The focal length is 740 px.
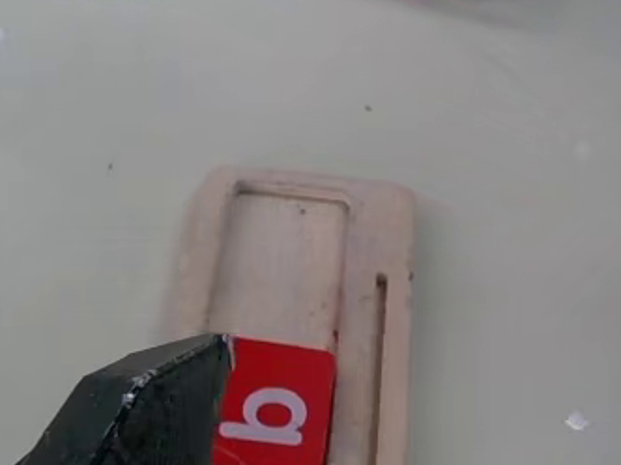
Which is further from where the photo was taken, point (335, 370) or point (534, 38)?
point (534, 38)

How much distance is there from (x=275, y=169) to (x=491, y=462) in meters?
0.096

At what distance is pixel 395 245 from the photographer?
194 millimetres

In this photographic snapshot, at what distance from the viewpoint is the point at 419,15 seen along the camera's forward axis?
9.96 inches

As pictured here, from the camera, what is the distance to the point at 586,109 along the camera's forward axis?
23.5 cm

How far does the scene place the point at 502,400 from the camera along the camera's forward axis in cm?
17.3

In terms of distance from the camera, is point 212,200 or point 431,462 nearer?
point 431,462

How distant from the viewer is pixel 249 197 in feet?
0.658

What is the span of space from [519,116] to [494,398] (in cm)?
9.8

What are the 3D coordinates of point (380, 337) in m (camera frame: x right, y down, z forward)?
(0.017, 0.026, 0.180)

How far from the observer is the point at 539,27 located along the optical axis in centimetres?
25.6

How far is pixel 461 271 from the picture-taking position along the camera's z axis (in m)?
0.194

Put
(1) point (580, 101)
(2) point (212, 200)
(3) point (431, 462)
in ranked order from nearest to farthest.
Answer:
1. (3) point (431, 462)
2. (2) point (212, 200)
3. (1) point (580, 101)

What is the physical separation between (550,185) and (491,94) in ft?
0.127

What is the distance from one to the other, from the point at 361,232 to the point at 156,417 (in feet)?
0.402

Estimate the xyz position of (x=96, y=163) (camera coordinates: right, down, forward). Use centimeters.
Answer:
(-5.5, -1.7, 20.5)

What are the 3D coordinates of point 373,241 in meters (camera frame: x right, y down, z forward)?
(0.017, 0.003, 0.194)

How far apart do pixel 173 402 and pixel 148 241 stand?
114 mm

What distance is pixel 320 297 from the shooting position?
0.184 meters

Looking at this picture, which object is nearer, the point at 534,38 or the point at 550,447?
the point at 550,447

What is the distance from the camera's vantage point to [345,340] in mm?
177

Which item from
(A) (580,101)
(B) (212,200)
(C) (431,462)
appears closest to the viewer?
(C) (431,462)
